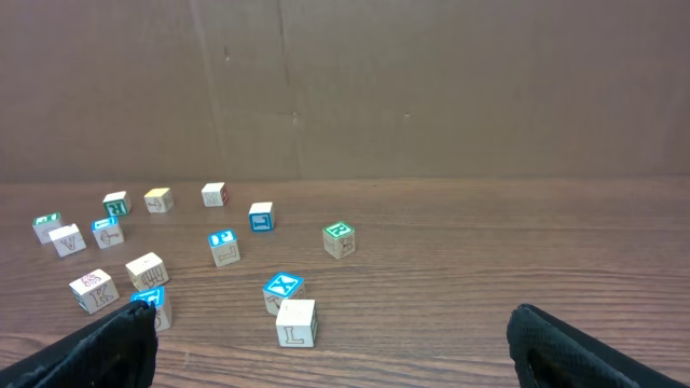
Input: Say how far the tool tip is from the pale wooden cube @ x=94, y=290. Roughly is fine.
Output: roughly 37 cm
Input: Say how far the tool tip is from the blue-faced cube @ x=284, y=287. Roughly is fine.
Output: roughly 26 cm
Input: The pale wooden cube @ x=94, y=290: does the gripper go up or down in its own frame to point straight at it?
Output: down
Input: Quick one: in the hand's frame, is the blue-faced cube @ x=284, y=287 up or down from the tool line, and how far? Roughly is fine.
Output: down: 15 cm
